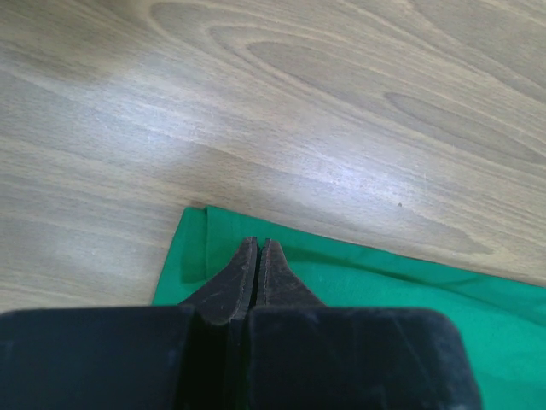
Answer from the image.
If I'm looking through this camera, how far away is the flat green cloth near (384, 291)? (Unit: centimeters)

24.0

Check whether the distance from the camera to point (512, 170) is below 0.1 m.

No.

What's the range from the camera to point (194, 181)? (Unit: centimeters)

20.4

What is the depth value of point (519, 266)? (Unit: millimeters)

269

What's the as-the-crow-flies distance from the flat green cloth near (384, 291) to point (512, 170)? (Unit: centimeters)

13.8

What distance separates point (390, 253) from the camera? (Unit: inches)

9.4

